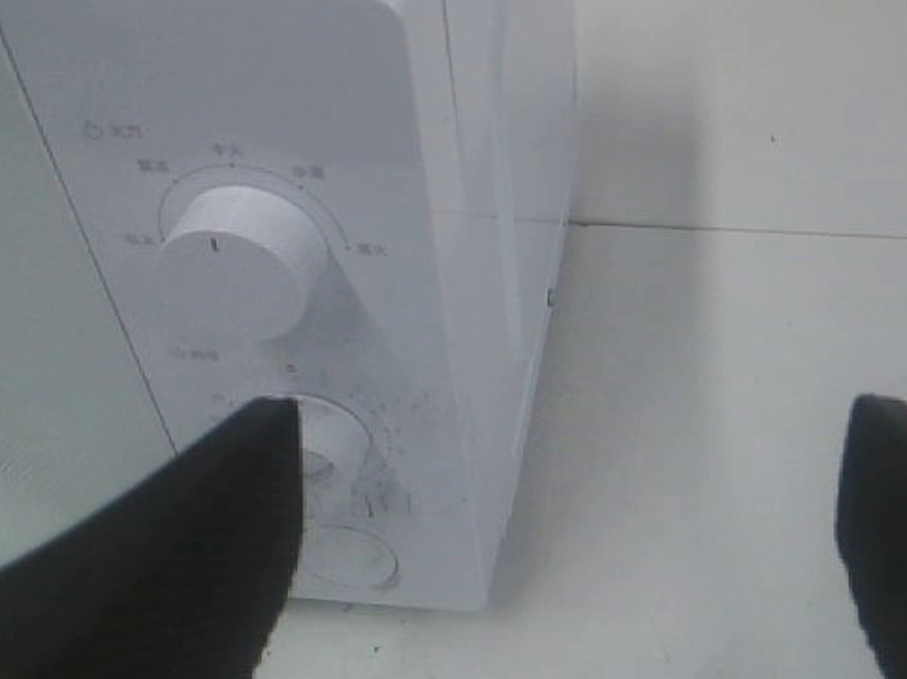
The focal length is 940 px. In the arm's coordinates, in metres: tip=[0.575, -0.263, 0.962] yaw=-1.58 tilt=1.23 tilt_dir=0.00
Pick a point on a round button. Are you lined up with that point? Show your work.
Round button: at (241, 254)
Going straight down, the gripper lands: below the picture
Error right in the picture ≈ -0.077 m
Error up in the picture ≈ 0.091 m
Picture right, in the arm's axes = (cos(yaw), sin(yaw)) = (cos(-1.58), sin(-1.58)) = (-0.009, -1.000)
Picture up, in the arm's axes = (-sin(yaw), cos(yaw)) = (1.000, -0.009)
Move = error right * picture right + error up * picture up = -0.077 * (-0.009, -1.000) + 0.091 * (1.000, -0.009) = (0.092, 0.076) m
Goal = tip + move = (0.575, -0.263) + (0.092, 0.076) = (0.667, -0.187) m
Length of the move = sqrt(0.092^2 + 0.076^2) = 0.119 m
Lined up (within 0.02 m)? 0.119 >= 0.02, so no
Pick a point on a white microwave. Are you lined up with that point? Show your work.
White microwave: at (279, 29)
Going straight down, the gripper lands: below the picture
Error right in the picture ≈ -0.062 m
Error up in the picture ≈ 0.110 m
Picture right, in the arm's axes = (cos(yaw), sin(yaw)) = (cos(-1.58), sin(-1.58)) = (-0.009, -1.000)
Picture up, in the arm's axes = (-sin(yaw), cos(yaw)) = (1.000, -0.009)
Move = error right * picture right + error up * picture up = -0.062 * (-0.009, -1.000) + 0.110 * (1.000, -0.009) = (0.111, 0.061) m
Goal = tip + move = (0.575, -0.263) + (0.111, 0.061) = (0.686, -0.202) m
Length of the move = sqrt(0.111^2 + 0.061^2) = 0.127 m
Lined up (within 0.02 m)? 0.127 >= 0.02, so no
